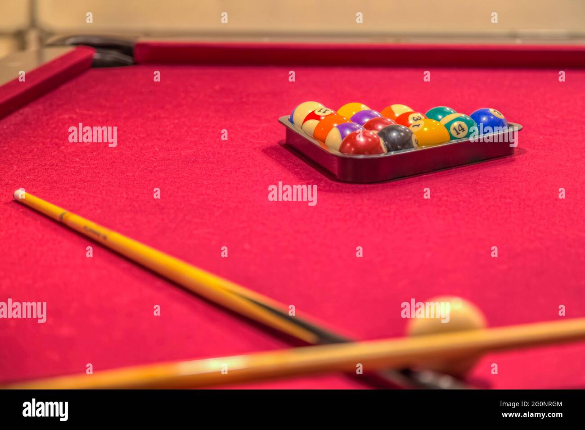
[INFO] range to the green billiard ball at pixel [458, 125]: 127.9 cm
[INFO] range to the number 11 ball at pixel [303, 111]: 134.3 cm
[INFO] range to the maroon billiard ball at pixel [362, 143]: 120.6 cm
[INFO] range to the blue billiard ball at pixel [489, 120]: 130.5 cm
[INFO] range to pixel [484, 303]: 96.1 cm
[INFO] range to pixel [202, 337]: 92.2 cm
